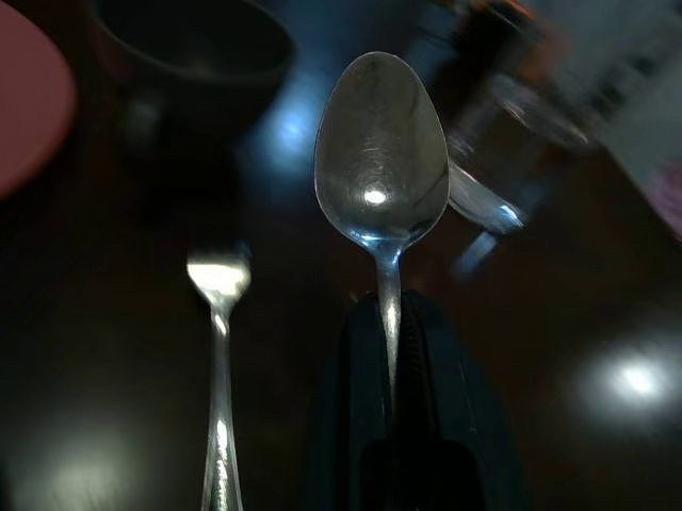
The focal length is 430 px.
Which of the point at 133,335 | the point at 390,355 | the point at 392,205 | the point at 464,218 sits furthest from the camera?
the point at 464,218

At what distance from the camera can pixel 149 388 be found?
15.9 cm

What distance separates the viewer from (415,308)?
0.09 metres

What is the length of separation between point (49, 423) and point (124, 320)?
4.2 centimetres

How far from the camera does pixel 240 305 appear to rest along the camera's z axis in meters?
0.19

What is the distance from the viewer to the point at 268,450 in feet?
0.52

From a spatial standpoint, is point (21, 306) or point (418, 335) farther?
point (21, 306)

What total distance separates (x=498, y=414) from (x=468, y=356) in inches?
0.49

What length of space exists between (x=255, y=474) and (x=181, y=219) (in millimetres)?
119

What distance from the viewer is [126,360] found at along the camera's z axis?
0.535 feet

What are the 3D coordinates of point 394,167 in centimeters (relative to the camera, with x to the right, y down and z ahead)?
(1.6, -2.5, 13.0)

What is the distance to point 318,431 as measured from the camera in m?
0.07

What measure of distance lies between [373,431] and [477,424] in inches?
0.65

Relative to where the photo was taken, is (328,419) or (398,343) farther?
(398,343)

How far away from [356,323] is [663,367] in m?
0.29

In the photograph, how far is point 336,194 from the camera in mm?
132

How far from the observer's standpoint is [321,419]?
0.231 feet

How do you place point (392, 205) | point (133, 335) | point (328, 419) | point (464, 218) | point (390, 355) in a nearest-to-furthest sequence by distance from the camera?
point (328, 419), point (390, 355), point (392, 205), point (133, 335), point (464, 218)

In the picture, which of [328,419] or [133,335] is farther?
[133,335]

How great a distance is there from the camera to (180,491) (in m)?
0.14

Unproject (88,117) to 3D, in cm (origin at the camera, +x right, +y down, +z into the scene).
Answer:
(-13.3, -7.1, 23.5)

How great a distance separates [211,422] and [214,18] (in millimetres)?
203

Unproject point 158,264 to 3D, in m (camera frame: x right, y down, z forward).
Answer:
(-0.079, 0.006, 0.193)
